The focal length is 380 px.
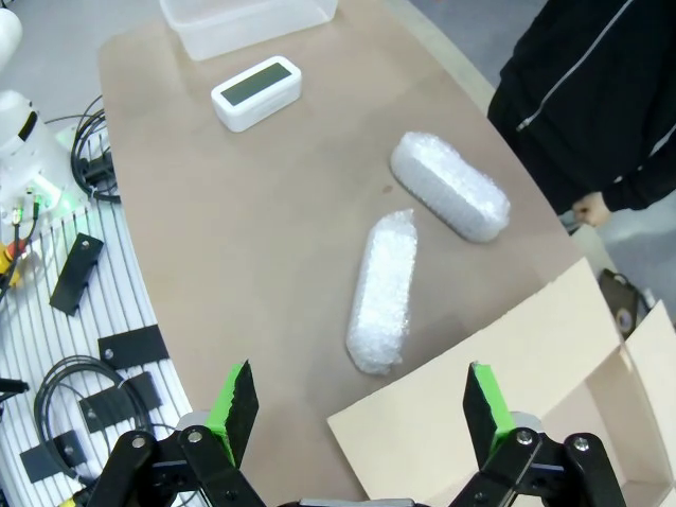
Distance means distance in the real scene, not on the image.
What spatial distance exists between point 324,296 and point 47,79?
2.41m

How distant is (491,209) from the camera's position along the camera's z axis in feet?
1.48

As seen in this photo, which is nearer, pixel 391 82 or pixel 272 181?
pixel 272 181

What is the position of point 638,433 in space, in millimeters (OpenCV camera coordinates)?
(415, 245, 369)

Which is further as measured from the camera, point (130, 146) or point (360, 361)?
point (130, 146)

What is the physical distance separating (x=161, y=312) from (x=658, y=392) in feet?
2.16

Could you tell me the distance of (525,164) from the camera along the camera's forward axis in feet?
2.28

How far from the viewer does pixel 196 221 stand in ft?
1.63

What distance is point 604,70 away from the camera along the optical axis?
45.7cm

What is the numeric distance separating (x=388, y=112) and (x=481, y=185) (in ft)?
0.71

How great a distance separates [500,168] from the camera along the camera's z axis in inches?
22.50

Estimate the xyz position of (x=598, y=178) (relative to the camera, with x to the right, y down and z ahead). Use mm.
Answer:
(482, -141, 589)

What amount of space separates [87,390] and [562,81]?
3.172 feet

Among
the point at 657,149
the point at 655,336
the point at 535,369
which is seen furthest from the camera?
the point at 657,149

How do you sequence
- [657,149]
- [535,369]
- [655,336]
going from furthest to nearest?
[657,149] > [655,336] > [535,369]

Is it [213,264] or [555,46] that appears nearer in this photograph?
[213,264]

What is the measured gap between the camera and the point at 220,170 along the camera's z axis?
528 mm

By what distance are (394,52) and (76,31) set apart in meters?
2.51

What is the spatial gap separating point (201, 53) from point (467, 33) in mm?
2045

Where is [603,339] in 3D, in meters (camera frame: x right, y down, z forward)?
(0.309, 0.099, 0.364)

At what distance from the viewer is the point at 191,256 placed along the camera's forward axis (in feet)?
1.57

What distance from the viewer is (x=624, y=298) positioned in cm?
151.8

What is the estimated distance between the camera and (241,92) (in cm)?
52.5
